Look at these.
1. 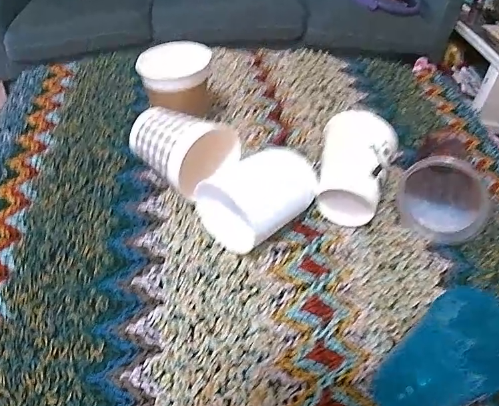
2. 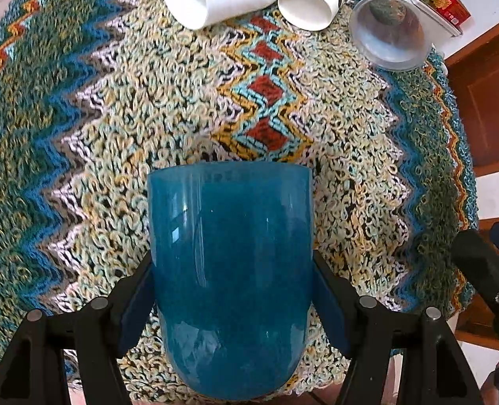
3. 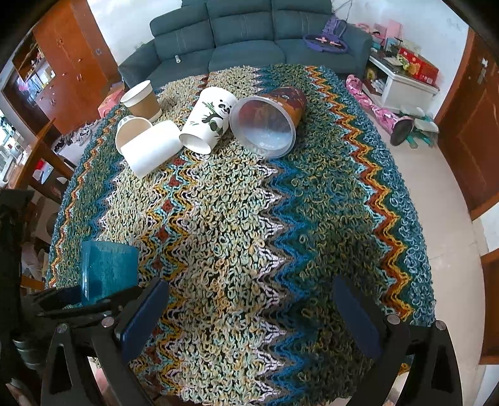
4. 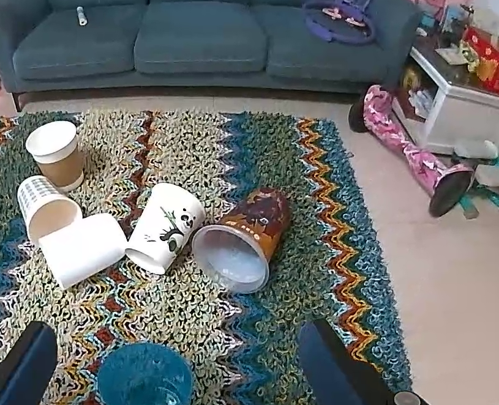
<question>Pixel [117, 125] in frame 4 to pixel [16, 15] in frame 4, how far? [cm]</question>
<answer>140.1 centimetres.</answer>
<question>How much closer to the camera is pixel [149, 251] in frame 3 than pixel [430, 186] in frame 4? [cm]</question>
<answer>121.6 centimetres.</answer>
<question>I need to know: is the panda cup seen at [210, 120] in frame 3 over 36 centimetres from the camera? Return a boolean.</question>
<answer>False</answer>
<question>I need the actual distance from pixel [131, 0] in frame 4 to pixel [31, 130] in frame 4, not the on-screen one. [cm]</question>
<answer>155.5 centimetres.</answer>
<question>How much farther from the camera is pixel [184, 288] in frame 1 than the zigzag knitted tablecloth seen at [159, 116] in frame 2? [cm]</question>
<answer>16.0 centimetres.</answer>
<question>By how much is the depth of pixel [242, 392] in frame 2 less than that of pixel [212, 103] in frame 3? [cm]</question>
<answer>15.4 centimetres.</answer>
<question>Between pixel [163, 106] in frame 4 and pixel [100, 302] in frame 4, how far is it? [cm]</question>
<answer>135.4 centimetres.</answer>
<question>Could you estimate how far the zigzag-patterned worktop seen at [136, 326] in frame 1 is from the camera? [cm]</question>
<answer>28.1 centimetres.</answer>
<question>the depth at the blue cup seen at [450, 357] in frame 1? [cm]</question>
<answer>18.2 centimetres.</answer>
